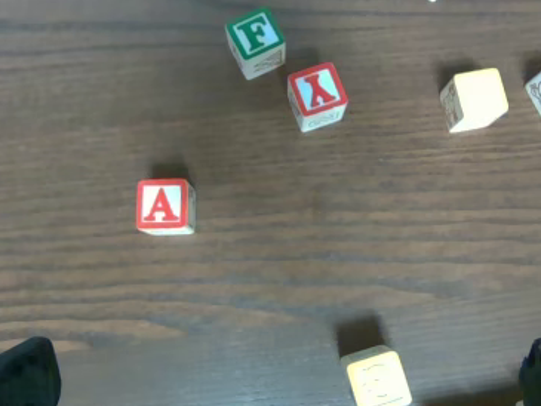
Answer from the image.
Would shifting the yellow-faced cube at (374, 365) a little to the left in the picture bring it closer to the green-lettered cube at (255, 34) there? Answer: yes
Which way, right or left in the image, would the yellow-faced cube at (374, 365) be shoved if the green-lettered cube at (255, 34) were pushed straight into it? Answer: right
Rotate this image 180 degrees: would the green-lettered cube at (255, 34) then appear lower than the yellow-faced cube at (374, 365)? Answer: yes
